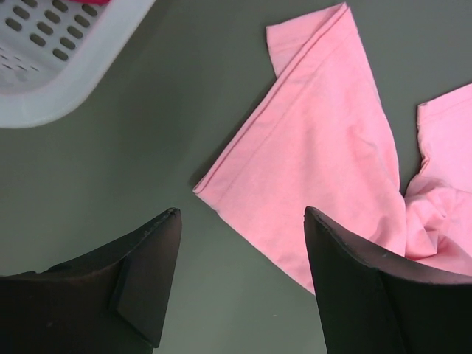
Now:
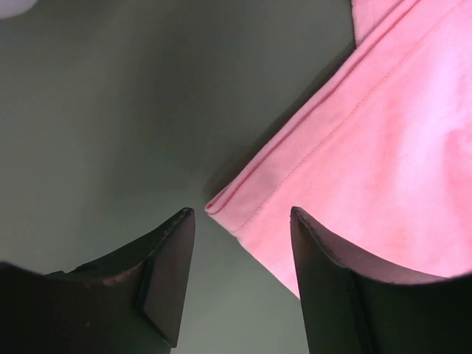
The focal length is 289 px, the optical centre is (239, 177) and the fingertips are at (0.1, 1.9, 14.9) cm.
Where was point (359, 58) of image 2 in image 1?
[279, 85]
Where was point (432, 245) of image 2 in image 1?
[353, 204]
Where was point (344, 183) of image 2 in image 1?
[285, 166]
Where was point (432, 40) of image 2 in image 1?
[322, 72]
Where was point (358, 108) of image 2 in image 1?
[284, 116]
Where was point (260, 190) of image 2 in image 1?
[229, 174]
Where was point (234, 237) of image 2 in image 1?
[213, 210]
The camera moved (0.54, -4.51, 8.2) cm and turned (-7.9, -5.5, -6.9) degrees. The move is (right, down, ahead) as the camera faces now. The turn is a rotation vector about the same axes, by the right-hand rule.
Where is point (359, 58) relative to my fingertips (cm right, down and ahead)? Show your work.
Match in image 1: (279, 85)
Lens distortion: small
With the camera's turn undone = (279, 85) rotated by (7.9, 5.5, 6.9) degrees = (325, 44)
Disparity in x = 325 − 359 = -34 px
Pixels from centre = 325 − 239 = 86 px
Depth = (focal length × move right − pixels from centre × move ahead) / disparity = (289 × 0.54 − 86 × 8.2) / (-34) = (156.06 − 705.2) / (-34) = -549.14 / (-34) = 16.2 cm
Right of the camera = (x − centre x) × depth / focal length = (359 − 239) × 16.2 / 289 = 6.7 cm
Down from the camera = (y − centre y) × depth / focal length = (58 − 177) × 16.2 / 289 = -6.7 cm
Offset = (right, down, depth) − fingertips = (6.7, -6.7, 16.2) − (0.1, 1.9, 14.9) = (6.6, -8.6, 1.3) cm
Between the fingers? no
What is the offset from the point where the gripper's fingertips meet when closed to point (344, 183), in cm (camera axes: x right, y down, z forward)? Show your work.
Match in image 1: (285, 166)
Lens distortion: small
With the camera's turn undone = (285, 166) rotated by (7.9, 5.5, 6.9) degrees = (318, 133)
Disparity in y = 133 − 183 = -50 px
Pixels from centre = 133 − 177 = -44 px
Depth = (focal length × move down − pixels from centre × move ahead) / disparity = (289 × (-4.51) − (-44) × 8.2) / (-50) = (-1303.39 − (-360.8)) / (-50) = -942.59 / (-50) = 18.9 cm
Right of the camera = (x − centre x) × depth / focal length = (344 − 239) × 18.9 / 289 = 6.9 cm
Down from the camera = (y − centre y) × depth / focal length = (183 − 177) × 18.9 / 289 = 0.4 cm
Offset = (right, down, depth) − fingertips = (6.9, 0.4, 18.9) − (0.1, 1.9, 14.9) = (6.8, -1.5, 4.0) cm
Between the fingers? no
